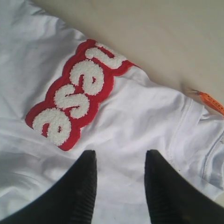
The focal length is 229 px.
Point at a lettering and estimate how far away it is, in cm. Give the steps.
Location: (76, 91)
Opposite edges: (45, 137), (110, 51)
Apparent span = sqrt((110 - 45)^2 + (137 - 51)^2) = 108 px
Actual span ≈ 13.0 cm
Depth = focal length * actual span / apparent span = 229 * 13.0 / 108 = 27.6 cm
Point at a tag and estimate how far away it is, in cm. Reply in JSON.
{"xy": [213, 105], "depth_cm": 31.3}
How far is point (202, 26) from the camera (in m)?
0.37
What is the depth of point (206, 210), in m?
0.07
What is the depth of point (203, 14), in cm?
37.4
